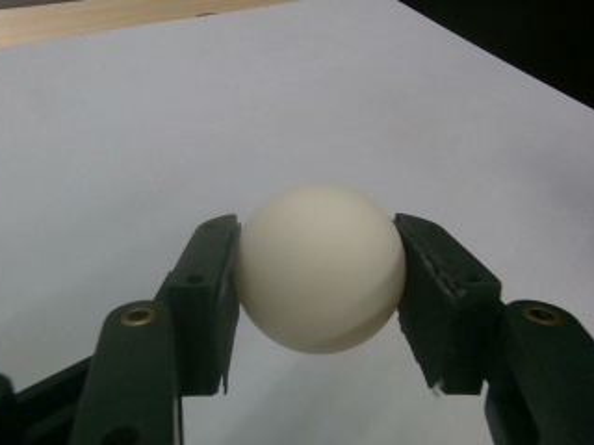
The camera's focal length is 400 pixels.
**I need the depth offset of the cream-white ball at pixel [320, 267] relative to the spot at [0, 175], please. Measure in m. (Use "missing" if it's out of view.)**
-0.141

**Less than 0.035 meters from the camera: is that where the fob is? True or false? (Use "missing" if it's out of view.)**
missing

